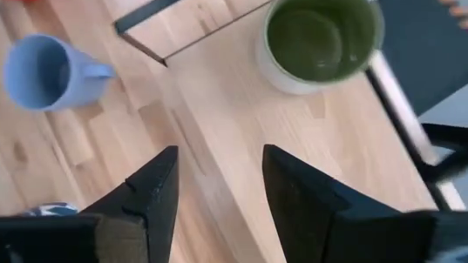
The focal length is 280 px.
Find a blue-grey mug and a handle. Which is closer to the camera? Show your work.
Blue-grey mug: pixel (56, 78), depth ≈ 40.2 cm
Handle: pixel (98, 70), depth ≈ 32.3 cm
Compare the depths: 32.3 < 40.2
Answer: handle
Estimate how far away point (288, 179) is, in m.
0.081
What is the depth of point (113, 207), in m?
0.060
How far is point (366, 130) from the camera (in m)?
0.315
